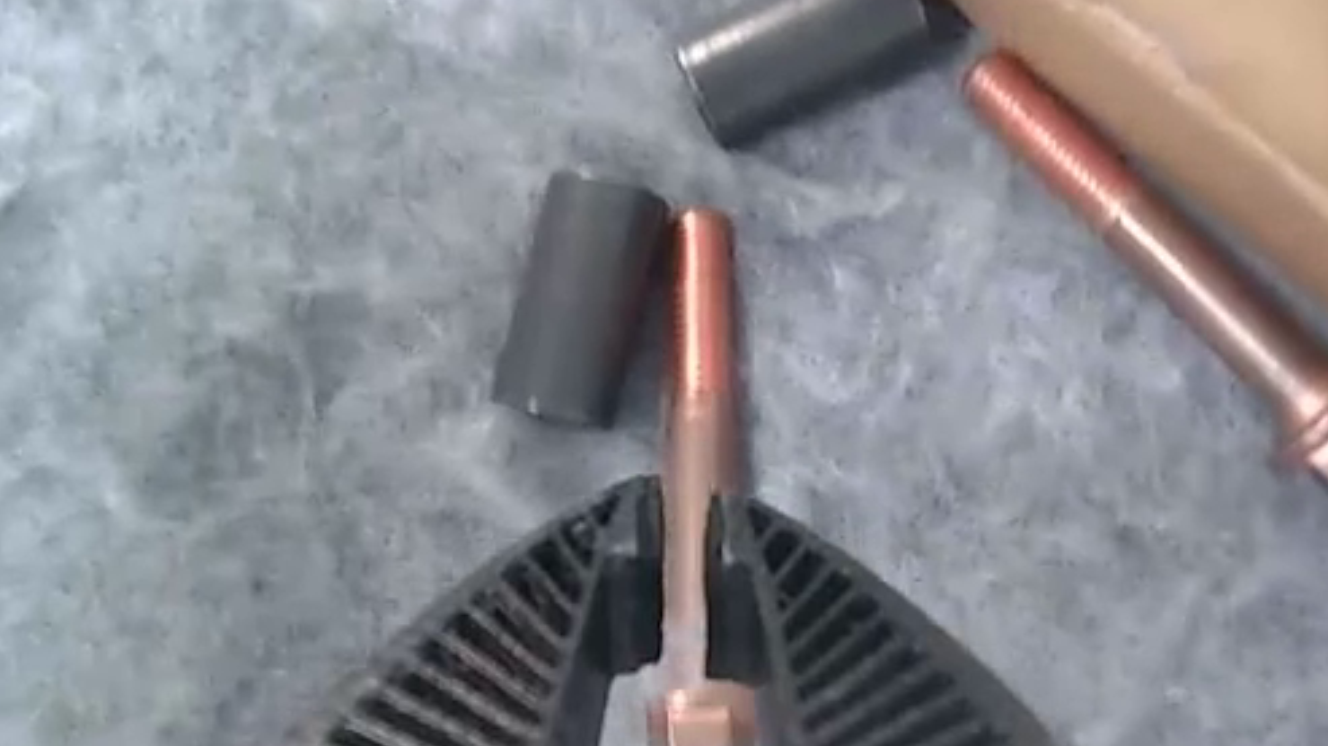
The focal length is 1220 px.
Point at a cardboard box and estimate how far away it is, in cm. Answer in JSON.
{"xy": [1108, 28], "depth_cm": 15.0}
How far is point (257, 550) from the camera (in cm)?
19.0
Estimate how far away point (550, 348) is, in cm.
17.7
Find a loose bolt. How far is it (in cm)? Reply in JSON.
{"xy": [1183, 276], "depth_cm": 16.6}
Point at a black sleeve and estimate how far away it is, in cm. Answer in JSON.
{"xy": [580, 297], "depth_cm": 17.8}
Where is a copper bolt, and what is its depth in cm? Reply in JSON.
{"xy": [699, 354], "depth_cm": 17.8}
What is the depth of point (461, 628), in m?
0.104
